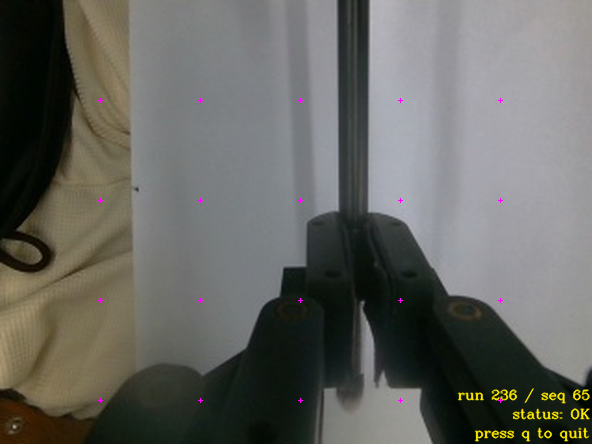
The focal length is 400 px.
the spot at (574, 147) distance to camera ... 5.8 inches
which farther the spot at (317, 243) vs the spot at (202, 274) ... the spot at (202, 274)
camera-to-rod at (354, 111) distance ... 3.1 inches
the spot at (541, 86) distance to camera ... 5.8 inches
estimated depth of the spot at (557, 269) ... 6.0 inches
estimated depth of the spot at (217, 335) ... 6.7 inches
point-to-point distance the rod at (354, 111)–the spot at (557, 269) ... 4.9 inches
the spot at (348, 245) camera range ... 3.5 inches
